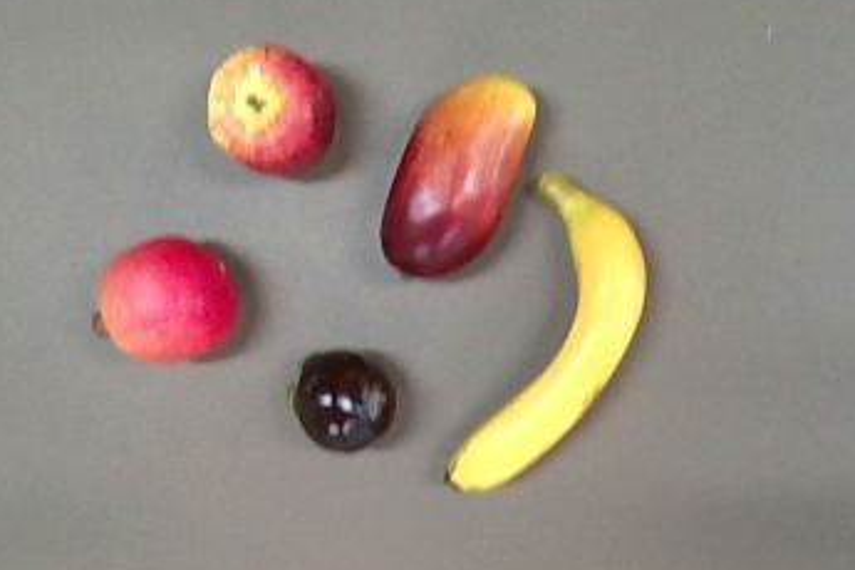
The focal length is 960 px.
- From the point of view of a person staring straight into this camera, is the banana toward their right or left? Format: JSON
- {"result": "left"}
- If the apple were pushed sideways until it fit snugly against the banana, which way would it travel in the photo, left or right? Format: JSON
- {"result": "right"}
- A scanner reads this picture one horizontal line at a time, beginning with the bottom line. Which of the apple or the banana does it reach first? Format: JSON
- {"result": "the banana"}
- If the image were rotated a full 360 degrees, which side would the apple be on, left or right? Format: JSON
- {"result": "left"}
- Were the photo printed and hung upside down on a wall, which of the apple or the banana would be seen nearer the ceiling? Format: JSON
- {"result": "the banana"}
